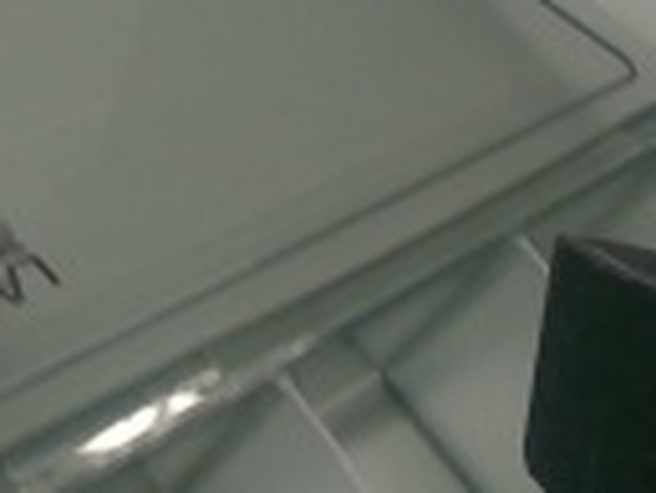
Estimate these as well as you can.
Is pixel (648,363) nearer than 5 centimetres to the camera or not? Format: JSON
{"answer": false}
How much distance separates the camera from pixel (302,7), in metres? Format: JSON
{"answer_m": 0.249}
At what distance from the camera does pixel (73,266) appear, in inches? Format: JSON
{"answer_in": 7.2}
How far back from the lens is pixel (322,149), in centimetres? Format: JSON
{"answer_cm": 22.5}
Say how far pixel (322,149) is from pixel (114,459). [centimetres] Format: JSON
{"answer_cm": 11.2}
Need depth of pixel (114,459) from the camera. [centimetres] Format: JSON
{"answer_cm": 12.4}
